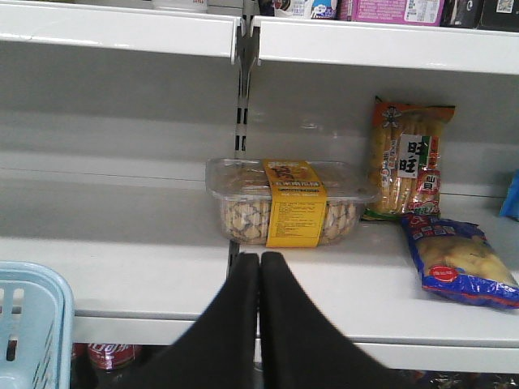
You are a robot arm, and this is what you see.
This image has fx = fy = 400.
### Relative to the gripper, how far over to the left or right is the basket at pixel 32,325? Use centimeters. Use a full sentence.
For the fingers to line up with the basket at pixel 32,325, the hand should shift 21.2cm left.

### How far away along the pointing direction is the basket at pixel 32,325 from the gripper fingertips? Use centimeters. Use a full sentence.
The approach depth from the fingertips to the basket at pixel 32,325 is about 20.5cm.

